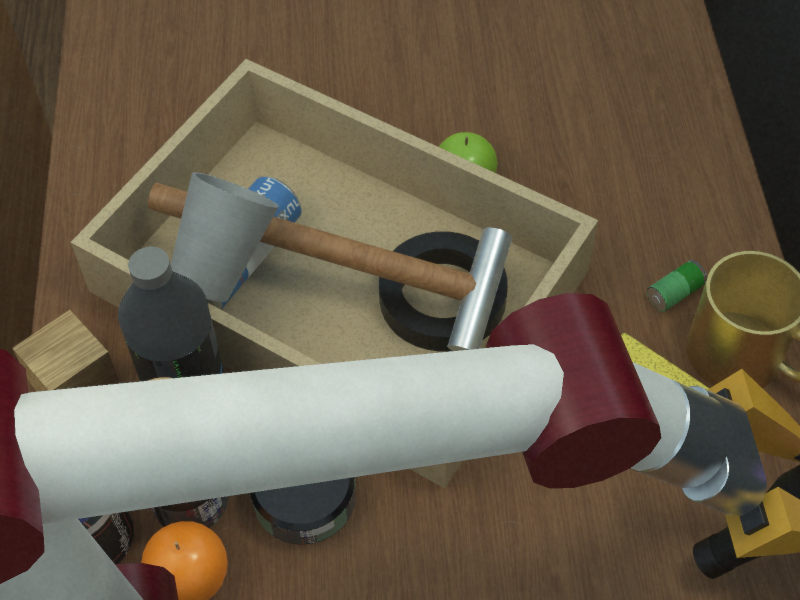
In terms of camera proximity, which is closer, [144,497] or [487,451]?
[144,497]

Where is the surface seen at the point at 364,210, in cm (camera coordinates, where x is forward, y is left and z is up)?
(120.2, 3.4, 8.6)

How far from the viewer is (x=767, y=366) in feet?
3.469

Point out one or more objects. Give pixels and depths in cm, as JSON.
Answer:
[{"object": "hammer", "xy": [389, 264], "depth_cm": 108.4}, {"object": "battery", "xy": [676, 285], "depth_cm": 112.2}]

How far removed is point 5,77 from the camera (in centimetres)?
182.5

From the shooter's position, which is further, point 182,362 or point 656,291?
point 656,291

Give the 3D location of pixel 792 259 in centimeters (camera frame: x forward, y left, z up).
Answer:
(153.9, -48.0, 5.0)

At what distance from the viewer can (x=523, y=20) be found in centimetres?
135.0

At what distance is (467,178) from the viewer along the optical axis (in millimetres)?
1142

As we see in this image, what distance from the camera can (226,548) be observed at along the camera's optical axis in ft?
3.322

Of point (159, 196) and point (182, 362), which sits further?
point (159, 196)

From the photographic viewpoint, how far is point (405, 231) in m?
1.187

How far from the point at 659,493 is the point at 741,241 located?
279 millimetres

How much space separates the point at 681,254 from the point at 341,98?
0.380 m

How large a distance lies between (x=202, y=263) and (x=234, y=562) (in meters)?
0.243

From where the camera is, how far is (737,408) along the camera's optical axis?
84.9 cm

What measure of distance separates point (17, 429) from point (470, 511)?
52.7 centimetres

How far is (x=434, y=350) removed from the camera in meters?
1.112
